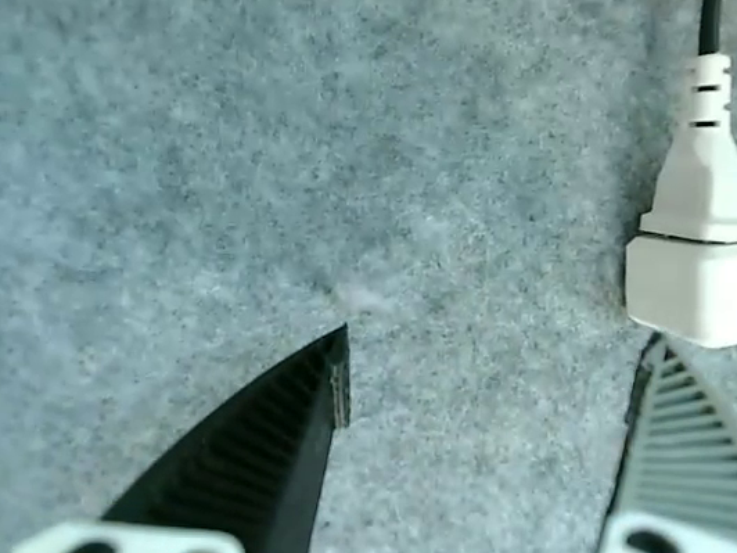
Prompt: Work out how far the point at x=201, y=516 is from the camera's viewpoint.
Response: The depth is 3.3 inches.

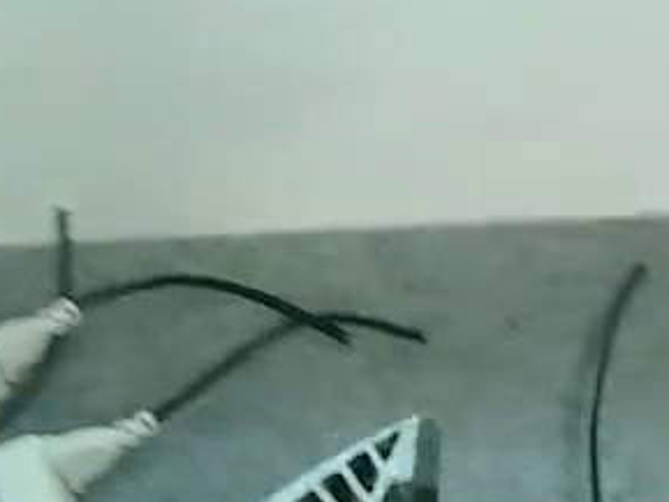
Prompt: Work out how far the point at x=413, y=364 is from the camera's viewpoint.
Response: The depth is 17.6 inches.

